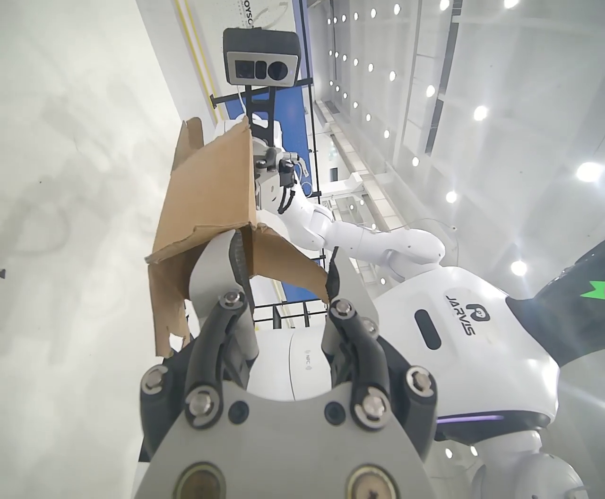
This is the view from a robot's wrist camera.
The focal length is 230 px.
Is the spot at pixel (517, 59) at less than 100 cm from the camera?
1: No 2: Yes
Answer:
1
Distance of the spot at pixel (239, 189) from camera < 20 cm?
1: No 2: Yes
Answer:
2
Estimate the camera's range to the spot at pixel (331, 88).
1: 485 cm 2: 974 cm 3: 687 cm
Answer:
3
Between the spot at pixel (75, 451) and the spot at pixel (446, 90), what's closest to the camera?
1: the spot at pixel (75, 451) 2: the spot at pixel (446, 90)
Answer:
1
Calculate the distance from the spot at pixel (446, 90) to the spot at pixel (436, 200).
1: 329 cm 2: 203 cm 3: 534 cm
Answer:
2
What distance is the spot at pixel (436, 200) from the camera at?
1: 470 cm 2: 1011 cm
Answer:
1
